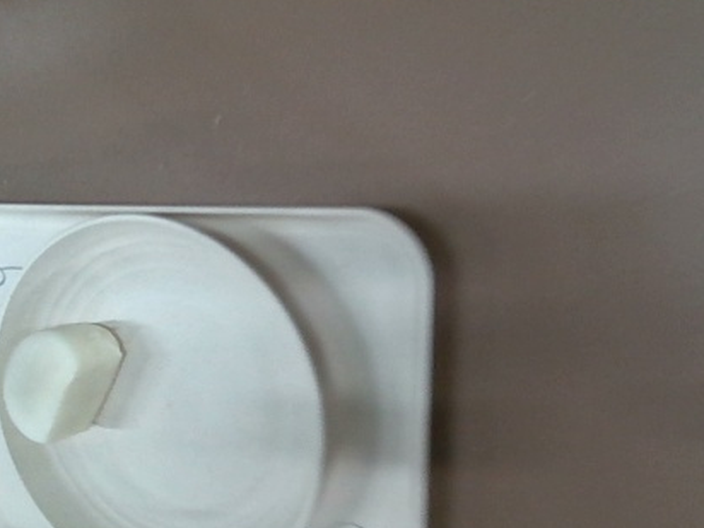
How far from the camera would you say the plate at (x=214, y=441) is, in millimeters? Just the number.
349

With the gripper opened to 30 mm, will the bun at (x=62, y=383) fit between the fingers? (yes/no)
no

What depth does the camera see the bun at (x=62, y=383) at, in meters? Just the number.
0.336

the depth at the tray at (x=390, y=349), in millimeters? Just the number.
308

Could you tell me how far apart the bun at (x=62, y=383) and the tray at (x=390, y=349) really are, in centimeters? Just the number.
17.1

